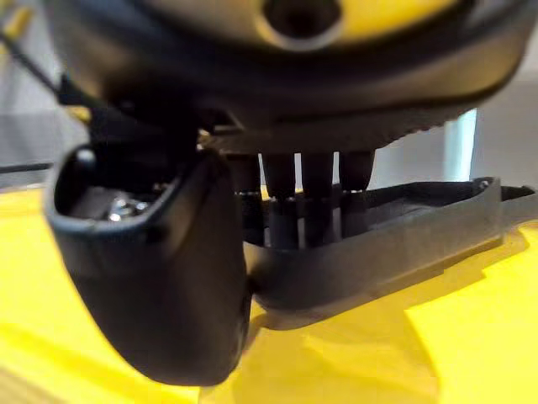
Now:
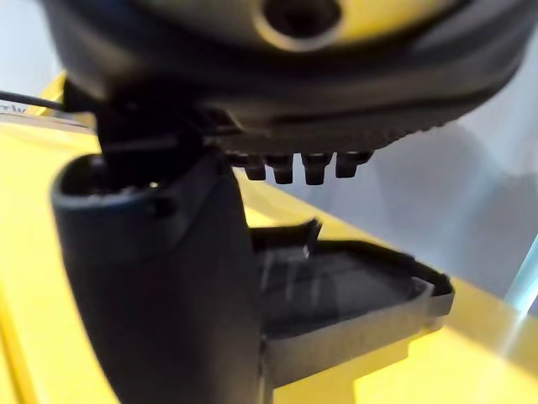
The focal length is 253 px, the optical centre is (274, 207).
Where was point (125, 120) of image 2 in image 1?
on the gripper
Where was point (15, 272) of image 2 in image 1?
[19, 296]
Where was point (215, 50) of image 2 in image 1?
on the gripper
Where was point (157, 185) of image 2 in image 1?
on the gripper
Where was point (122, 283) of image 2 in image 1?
on the gripper
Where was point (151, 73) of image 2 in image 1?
on the gripper
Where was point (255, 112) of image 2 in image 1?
on the gripper
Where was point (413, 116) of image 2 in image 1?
on the gripper
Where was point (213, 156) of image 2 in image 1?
on the gripper
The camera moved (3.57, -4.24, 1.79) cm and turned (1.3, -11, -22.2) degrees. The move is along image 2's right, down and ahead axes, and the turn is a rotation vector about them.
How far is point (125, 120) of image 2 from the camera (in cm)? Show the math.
In image 1: it moves with the camera, so can't triangulate
Estimated depth ≈ 5.4 cm
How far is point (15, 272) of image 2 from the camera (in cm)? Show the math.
In image 1: (19, 296)
Lens distortion: small
Corrected for the turn = (19, 296) rotated by (-1.3, 11, 22.2) degrees = (88, 209)
Shift in x = 88 − 15 = 73 px
Pixels from centre = 88 − 274 = -186 px
Depth = (focal length × move right − pixels from centre × move ahead) / shift = (253 × 3.57 − (-186) × 1.79) / 73 = (903.21 − (-332.94)) / 73 = 1236.15 / 73 = 16.9 cm
